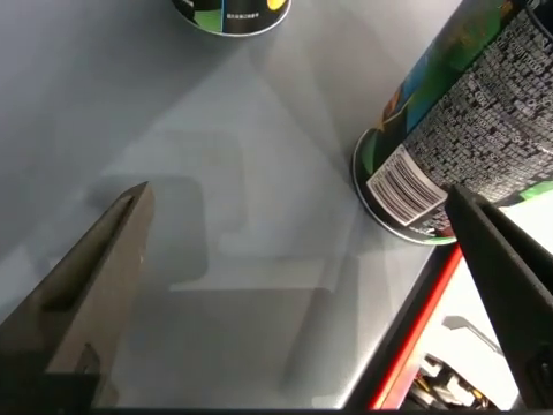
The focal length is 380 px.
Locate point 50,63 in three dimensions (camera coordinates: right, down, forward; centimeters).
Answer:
(-10.3, -6.5, 17.1)

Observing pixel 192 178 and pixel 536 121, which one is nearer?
pixel 536 121

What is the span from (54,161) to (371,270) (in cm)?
13.8

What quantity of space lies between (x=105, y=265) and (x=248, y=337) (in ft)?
0.226

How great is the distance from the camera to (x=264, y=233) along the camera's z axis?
0.508 ft

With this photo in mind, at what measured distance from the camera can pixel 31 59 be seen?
0.171 m

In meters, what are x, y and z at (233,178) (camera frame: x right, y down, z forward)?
(-0.019, -0.012, 0.162)

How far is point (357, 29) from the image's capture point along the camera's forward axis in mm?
206

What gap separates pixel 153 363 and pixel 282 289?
5.3 cm

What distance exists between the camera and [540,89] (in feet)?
0.272

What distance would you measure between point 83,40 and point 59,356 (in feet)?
0.531

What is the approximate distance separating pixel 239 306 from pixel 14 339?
8.2 cm

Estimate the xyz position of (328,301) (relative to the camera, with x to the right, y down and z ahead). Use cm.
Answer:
(2.1, 3.7, 14.8)

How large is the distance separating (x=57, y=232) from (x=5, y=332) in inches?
3.20

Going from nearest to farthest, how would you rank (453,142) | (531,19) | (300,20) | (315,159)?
(531,19) → (453,142) → (315,159) → (300,20)

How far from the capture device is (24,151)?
15.4 centimetres

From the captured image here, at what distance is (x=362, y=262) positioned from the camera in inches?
6.15

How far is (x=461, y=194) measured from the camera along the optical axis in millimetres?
115

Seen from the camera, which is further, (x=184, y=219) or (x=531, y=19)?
(x=184, y=219)

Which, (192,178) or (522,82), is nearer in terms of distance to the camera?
(522,82)

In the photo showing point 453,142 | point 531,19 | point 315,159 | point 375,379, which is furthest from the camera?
point 315,159

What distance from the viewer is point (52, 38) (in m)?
0.176

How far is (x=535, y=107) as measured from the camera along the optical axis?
0.087 m
